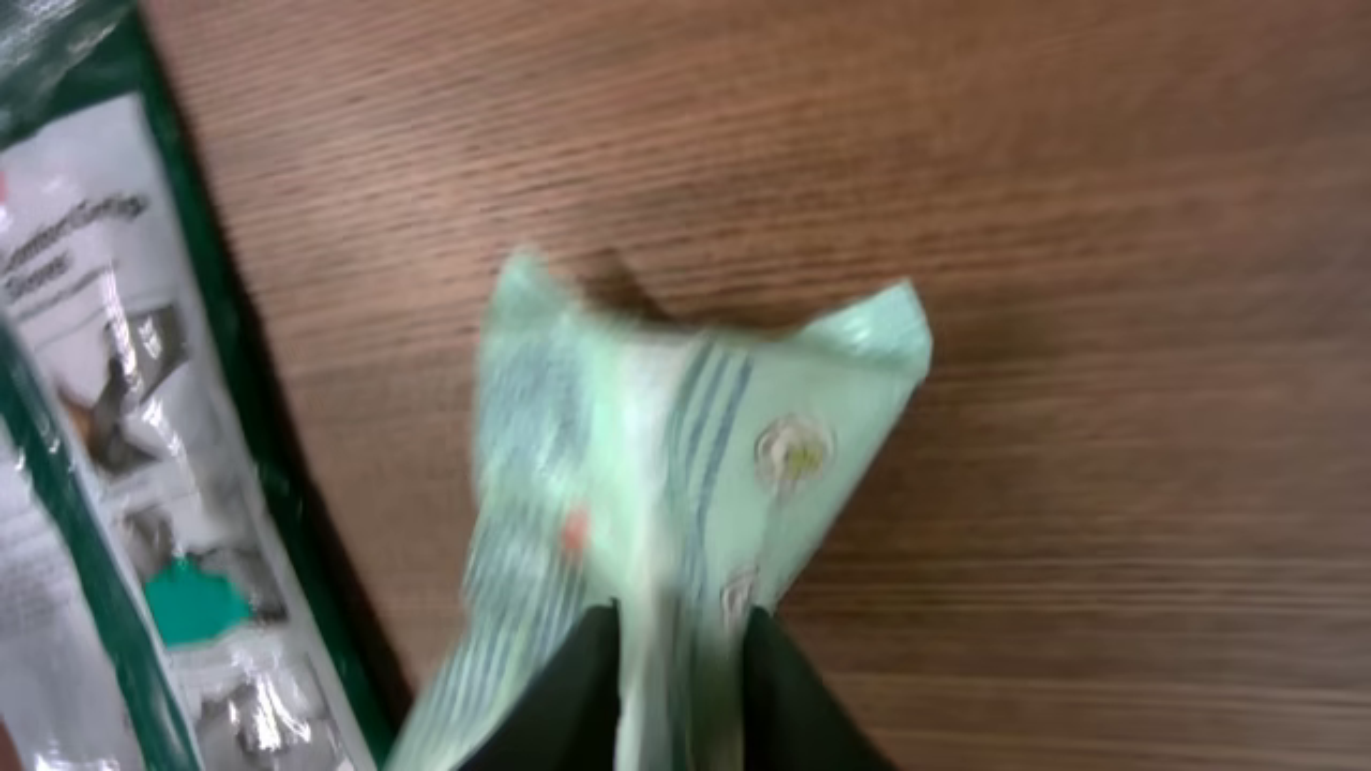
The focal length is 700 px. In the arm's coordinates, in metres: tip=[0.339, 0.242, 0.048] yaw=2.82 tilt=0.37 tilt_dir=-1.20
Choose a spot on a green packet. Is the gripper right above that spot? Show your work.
Green packet: pixel (183, 664)
Where the gripper would land: (741, 510)
Error right in the picture ~ -0.145 m
Error up in the picture ~ -0.052 m
Picture right, in the arm's axes = (cos(yaw), sin(yaw)) = (cos(2.82), sin(2.82)) = (-0.949, 0.316)
Picture up, in the arm's axes = (-sin(yaw), cos(yaw)) = (-0.316, -0.949)
Move = error right * picture right + error up * picture up = -0.145 * (-0.949, 0.316) + (-0.052) * (-0.316, -0.949) = (0.154, 0.004) m
Goal = tip + move = (0.339, 0.242) + (0.154, 0.004) = (0.493, 0.246) m
Distance to move = sqrt(0.154**2 + 0.004**2) = 0.154 m
Lined up (within 0.02 m)? 0.154 >= 0.02, so no
